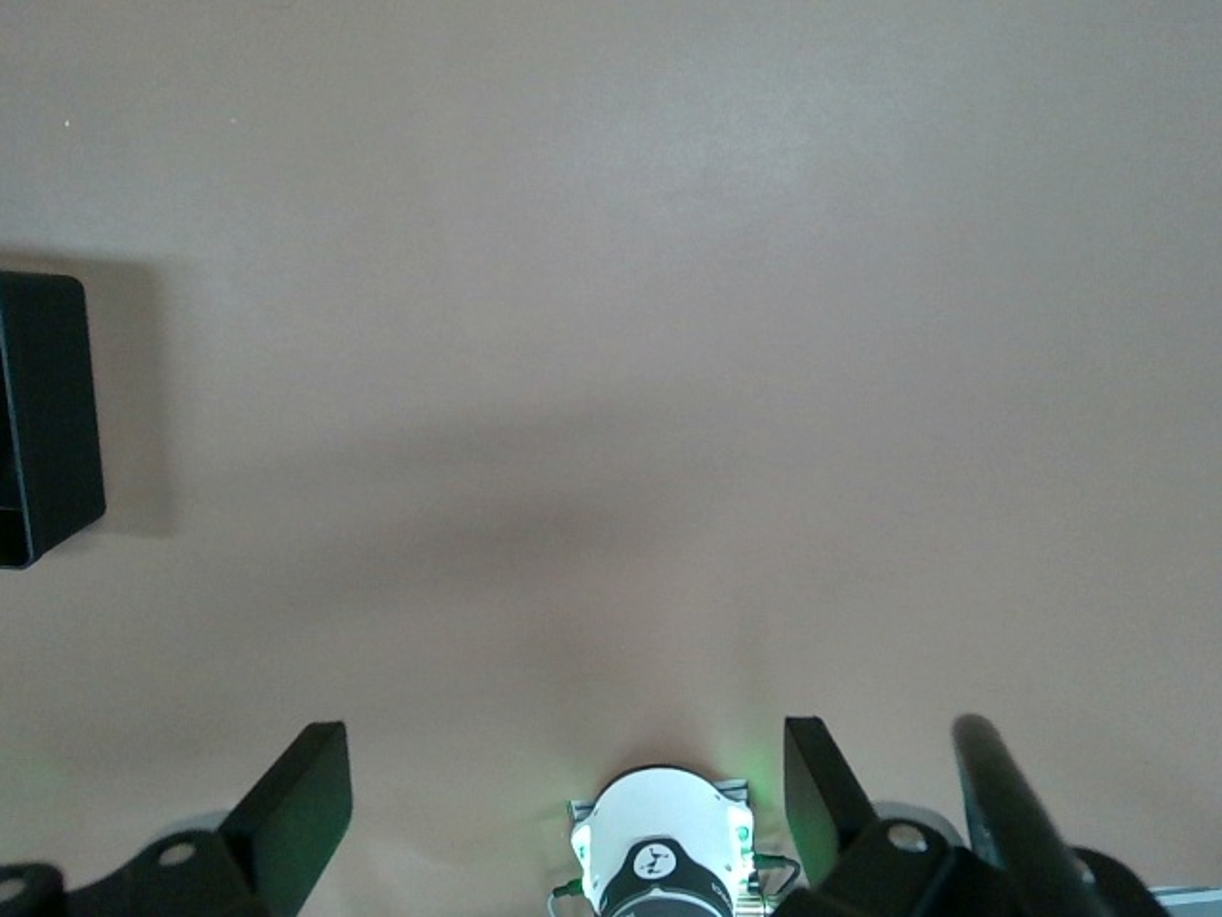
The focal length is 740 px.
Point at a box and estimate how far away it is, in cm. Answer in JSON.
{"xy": [41, 411], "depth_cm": 59.5}
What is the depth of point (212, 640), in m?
0.734
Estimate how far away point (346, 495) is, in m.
0.689
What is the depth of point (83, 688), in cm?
75.4
